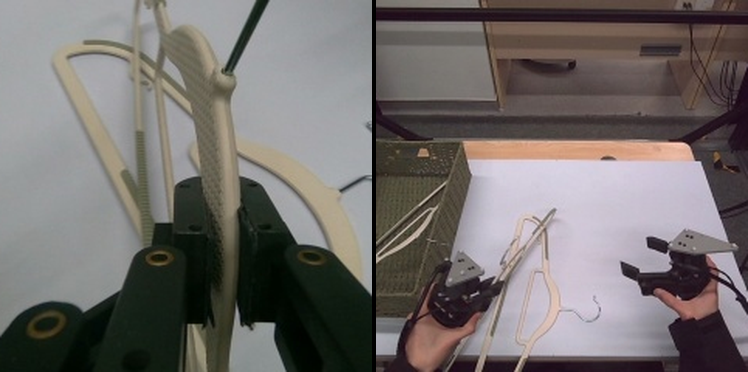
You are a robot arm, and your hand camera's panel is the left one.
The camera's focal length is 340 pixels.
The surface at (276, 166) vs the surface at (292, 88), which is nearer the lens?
the surface at (276, 166)
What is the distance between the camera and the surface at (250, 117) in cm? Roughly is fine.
about 25 centimeters
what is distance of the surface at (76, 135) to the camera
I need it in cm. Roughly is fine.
about 24 centimeters
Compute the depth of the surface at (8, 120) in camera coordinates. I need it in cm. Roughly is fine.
about 24 centimeters
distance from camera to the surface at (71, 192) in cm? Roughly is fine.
about 22 centimeters
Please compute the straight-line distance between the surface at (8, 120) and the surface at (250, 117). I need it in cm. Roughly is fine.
about 18 centimeters
